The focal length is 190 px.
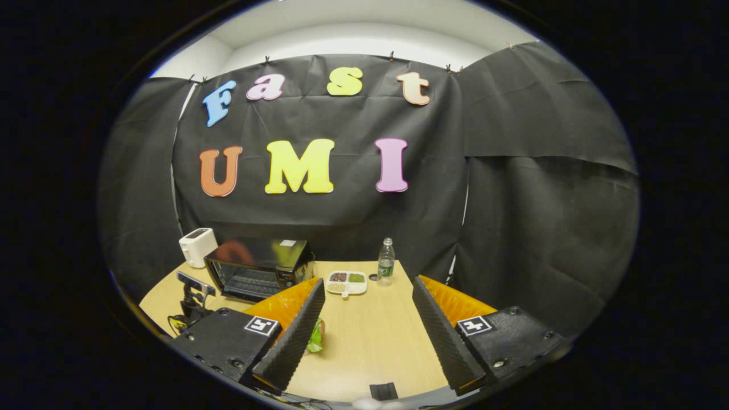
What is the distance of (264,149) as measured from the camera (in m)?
0.754

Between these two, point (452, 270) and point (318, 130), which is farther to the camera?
point (452, 270)

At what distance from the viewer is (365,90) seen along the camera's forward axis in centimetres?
76.7

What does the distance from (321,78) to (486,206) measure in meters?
1.132

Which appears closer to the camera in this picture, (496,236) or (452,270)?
(496,236)

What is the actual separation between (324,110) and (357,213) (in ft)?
2.000

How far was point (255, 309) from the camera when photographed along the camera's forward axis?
83mm

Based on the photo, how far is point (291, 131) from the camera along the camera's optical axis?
761 mm

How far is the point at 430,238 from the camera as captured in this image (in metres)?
0.928

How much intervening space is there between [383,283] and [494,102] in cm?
107.6

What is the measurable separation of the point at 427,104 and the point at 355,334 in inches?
47.16

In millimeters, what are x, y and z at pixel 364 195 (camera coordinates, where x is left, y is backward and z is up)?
(4, -848, 70)

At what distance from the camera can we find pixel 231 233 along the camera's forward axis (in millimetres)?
782

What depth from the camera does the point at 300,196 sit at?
0.817m

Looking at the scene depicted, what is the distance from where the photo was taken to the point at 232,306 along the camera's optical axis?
0.434 metres

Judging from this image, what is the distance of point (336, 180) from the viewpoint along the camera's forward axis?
82.7 cm

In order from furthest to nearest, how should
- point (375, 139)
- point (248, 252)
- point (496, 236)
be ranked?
point (375, 139) → point (496, 236) → point (248, 252)

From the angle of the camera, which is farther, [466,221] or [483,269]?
[466,221]

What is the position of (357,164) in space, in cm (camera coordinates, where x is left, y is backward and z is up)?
(3.8, -82.3, 23.2)

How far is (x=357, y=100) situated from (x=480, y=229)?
95.3 centimetres

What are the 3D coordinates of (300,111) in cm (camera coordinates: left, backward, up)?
(32.5, -74.5, 55.2)

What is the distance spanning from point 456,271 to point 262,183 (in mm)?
1193

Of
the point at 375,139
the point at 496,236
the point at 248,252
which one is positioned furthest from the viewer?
the point at 375,139
